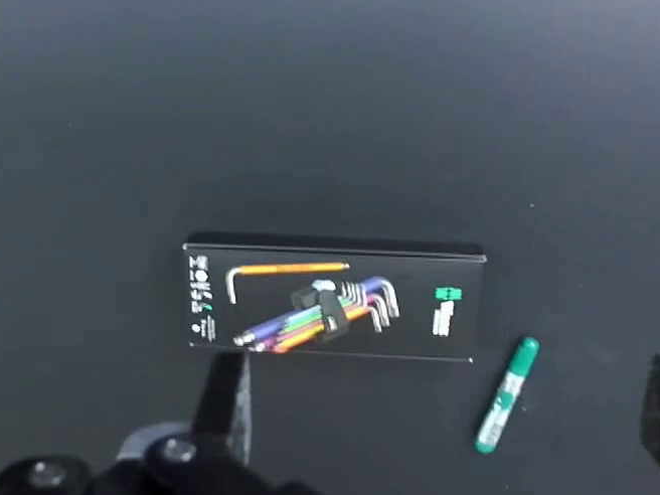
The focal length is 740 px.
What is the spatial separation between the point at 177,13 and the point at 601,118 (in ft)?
1.09

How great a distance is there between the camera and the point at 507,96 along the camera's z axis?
0.57 metres

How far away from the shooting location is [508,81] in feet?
1.87

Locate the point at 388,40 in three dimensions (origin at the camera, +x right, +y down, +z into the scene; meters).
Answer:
(0.044, -0.154, 0.566)

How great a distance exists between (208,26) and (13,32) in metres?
0.15

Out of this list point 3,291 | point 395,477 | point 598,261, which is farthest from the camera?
point 395,477

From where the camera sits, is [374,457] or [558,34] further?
[374,457]

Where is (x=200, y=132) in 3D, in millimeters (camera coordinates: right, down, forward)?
(-104, -92, 598)

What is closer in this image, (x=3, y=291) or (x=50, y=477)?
(x=50, y=477)

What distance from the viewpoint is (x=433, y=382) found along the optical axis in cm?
66.7

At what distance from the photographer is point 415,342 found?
2.022 ft

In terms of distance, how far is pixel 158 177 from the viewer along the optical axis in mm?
613

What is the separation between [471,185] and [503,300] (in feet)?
0.35

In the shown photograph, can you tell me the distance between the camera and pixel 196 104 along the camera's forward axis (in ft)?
1.94

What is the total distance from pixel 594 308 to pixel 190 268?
34.3 centimetres

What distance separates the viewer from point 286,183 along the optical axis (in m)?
0.61

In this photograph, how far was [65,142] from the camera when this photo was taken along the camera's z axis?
60.7 cm

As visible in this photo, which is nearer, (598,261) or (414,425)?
(598,261)

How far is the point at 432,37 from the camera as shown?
0.56m

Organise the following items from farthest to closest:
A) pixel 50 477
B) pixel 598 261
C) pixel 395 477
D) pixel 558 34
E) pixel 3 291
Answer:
1. pixel 395 477
2. pixel 3 291
3. pixel 598 261
4. pixel 558 34
5. pixel 50 477

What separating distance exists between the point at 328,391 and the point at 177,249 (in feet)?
0.62

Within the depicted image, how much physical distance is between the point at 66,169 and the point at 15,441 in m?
0.29

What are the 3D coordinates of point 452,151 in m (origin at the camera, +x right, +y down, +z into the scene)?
(0.096, -0.075, 0.592)
